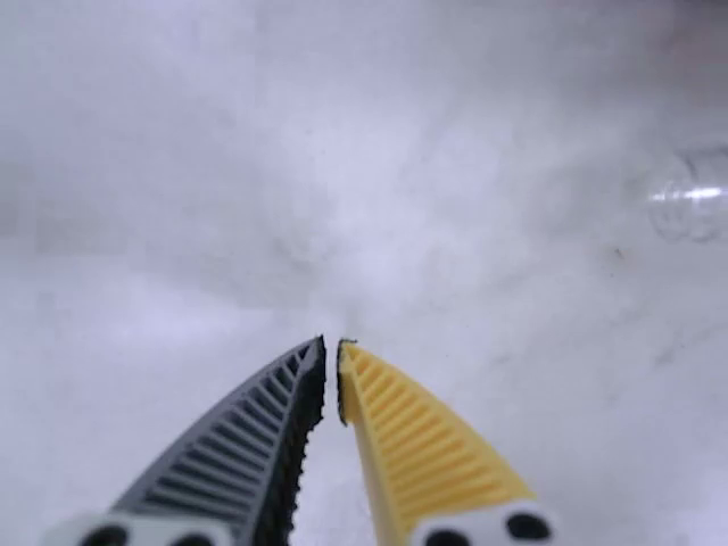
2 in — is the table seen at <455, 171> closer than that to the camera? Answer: No
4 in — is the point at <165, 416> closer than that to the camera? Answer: No
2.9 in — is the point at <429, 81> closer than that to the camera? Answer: No
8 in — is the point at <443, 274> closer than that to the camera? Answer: Yes
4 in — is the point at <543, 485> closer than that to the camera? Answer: No
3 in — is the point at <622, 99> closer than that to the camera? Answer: No
